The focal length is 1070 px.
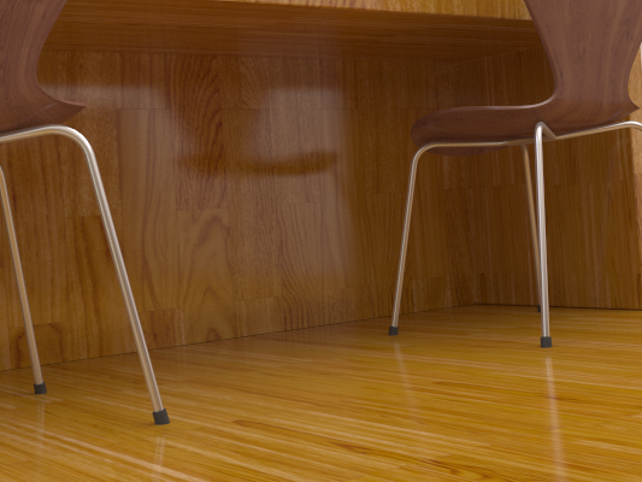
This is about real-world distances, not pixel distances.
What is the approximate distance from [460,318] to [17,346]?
2.94 ft

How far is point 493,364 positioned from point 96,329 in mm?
744

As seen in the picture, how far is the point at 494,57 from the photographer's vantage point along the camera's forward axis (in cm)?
241

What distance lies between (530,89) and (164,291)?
0.91 m

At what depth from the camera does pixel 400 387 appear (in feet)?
4.63

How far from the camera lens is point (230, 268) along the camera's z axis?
2.10 meters

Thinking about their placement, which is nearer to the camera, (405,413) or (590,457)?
(590,457)

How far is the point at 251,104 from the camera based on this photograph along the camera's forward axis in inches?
84.2

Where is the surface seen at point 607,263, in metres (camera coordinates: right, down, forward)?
(0.57, 0.04, 2.21)

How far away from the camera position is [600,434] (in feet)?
3.51

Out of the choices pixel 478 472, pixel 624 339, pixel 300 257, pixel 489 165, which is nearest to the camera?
pixel 478 472

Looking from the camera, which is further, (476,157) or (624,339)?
(476,157)

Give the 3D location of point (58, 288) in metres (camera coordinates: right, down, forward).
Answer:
(-0.47, 0.09, 1.88)

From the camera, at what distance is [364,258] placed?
231 cm

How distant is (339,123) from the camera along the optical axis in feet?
7.47

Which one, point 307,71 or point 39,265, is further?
point 307,71

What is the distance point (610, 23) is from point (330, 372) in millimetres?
786

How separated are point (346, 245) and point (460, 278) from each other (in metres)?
0.34

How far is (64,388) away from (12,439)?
1.20 ft

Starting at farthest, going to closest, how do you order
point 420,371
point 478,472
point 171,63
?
point 171,63, point 420,371, point 478,472

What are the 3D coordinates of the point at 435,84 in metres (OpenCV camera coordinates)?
(0.26, -0.36, 2.45)

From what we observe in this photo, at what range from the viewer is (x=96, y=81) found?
1.93 meters

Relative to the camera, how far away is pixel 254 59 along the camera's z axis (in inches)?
84.5
